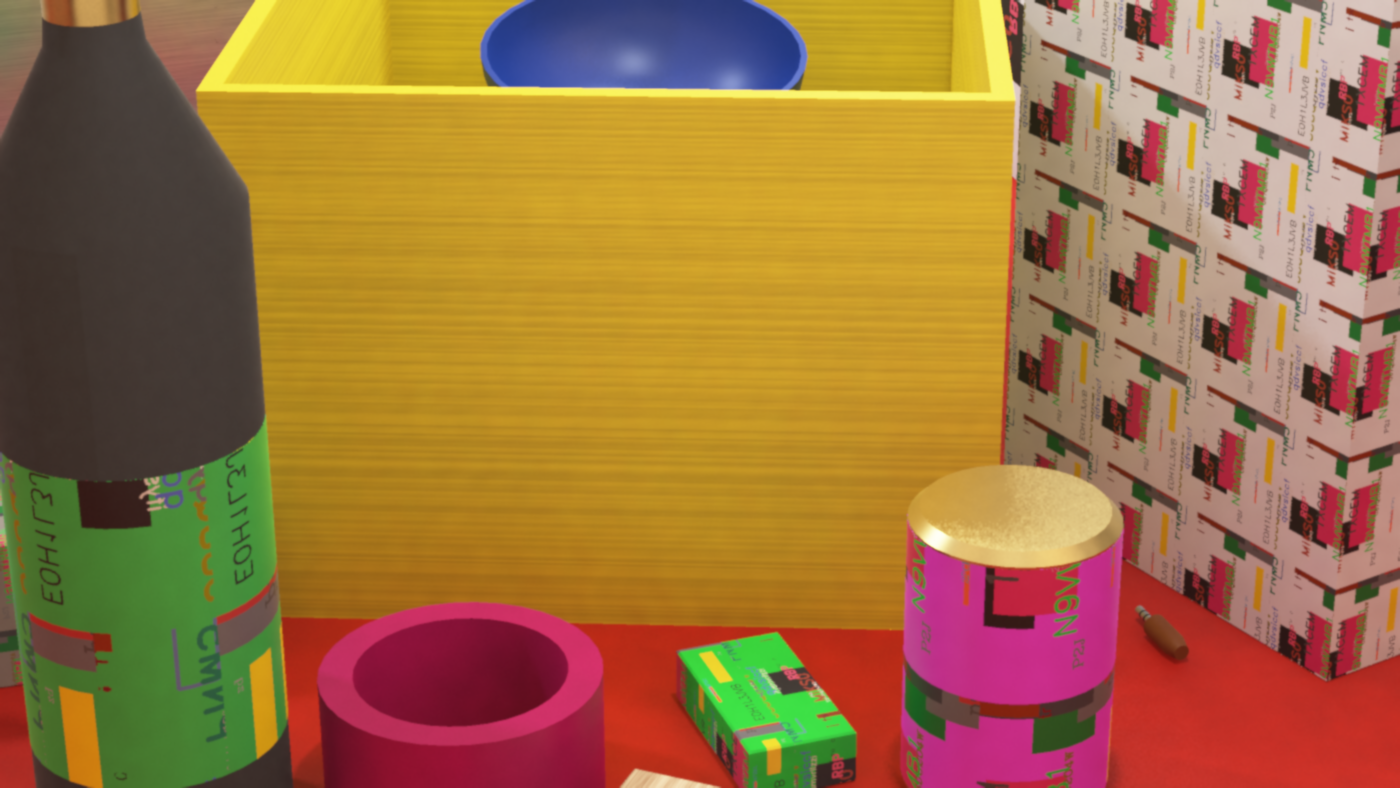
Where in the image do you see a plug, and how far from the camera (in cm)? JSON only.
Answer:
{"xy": [1163, 634], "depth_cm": 111.0}

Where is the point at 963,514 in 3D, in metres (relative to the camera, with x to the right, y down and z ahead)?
(0.090, 0.041, 0.980)

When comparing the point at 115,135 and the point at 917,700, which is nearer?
the point at 115,135

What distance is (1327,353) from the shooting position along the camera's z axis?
1.049 meters

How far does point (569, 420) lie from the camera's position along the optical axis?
1.101m

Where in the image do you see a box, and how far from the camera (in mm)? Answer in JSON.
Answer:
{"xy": [765, 714], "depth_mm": 1032}

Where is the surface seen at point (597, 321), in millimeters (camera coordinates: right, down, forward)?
(-39, -27, 1083)

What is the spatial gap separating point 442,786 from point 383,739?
0.026 metres

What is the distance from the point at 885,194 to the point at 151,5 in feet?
2.274

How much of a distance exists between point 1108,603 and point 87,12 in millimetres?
390

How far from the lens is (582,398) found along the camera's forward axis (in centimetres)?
109.6

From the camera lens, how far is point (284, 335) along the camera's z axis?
42.98 inches

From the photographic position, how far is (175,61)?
5.367ft

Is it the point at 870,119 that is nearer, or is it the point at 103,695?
the point at 103,695

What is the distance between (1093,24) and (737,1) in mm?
279

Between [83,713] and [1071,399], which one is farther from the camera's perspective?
[1071,399]

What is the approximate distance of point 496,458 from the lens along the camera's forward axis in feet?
3.638

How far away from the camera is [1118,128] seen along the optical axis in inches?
44.17

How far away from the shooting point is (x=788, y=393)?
109.1cm
